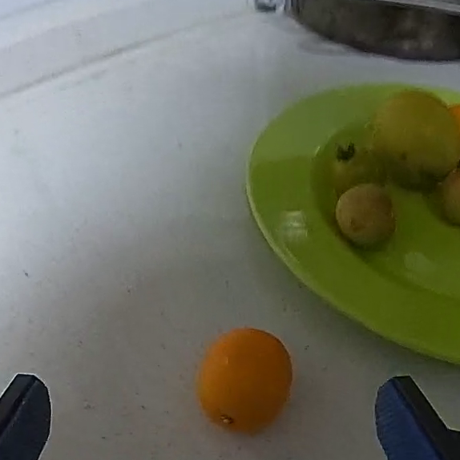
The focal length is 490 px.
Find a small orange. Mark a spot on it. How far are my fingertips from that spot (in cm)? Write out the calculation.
Where the fingertips would meet: at (210, 378), depth ≈ 13.1 cm
Small orange: at (246, 369), depth ≈ 15.2 cm
Forward = object depth - fingertip depth = 15.2 - 13.1 = 2.1 cm
Right of the fingertips ≈ 1.1 cm
Down from the fingertips ≈ 0.3 cm
Straight-line distance = √(forward² + right² + down²) = √(2.1² + 1.1² + 0.3²) = 2.4 cm
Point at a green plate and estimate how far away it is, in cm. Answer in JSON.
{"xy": [437, 289], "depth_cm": 19.6}
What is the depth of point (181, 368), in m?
0.18
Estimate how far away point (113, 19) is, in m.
0.39
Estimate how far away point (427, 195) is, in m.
0.24
